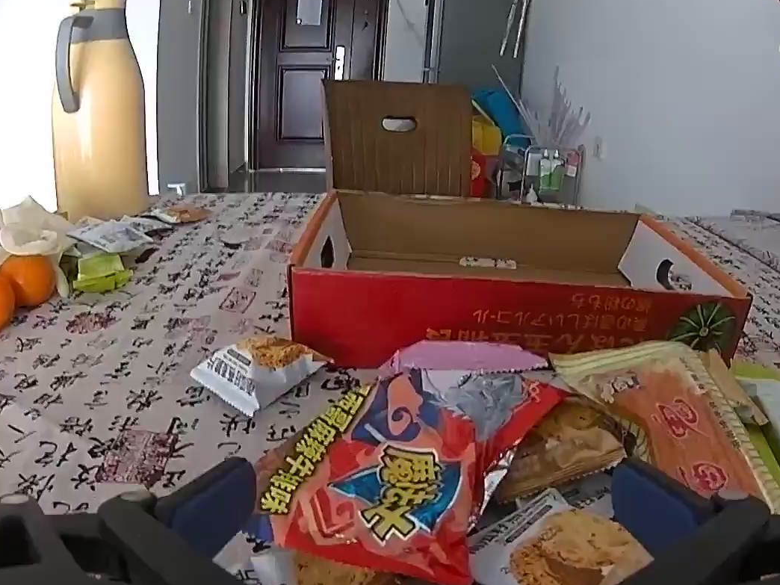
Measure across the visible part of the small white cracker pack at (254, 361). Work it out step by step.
Actual size ≈ 4.1 cm
Edge pixels: (240, 341), (279, 397)
Size in the image = √((279 − 240)² + (397 − 341)²) = 68 px
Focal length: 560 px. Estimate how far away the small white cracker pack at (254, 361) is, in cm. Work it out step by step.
Distance = focal length × actual size ÷ size in the image = 560 × 4.1 ÷ 68 = 33.8 cm
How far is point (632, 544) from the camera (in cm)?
19.1
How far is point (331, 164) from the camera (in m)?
1.256
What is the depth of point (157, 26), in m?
2.228
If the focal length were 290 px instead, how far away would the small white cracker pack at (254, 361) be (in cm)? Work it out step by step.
Distance = focal length × actual size ÷ size in the image = 290 × 4.1 ÷ 68 = 17.5 cm
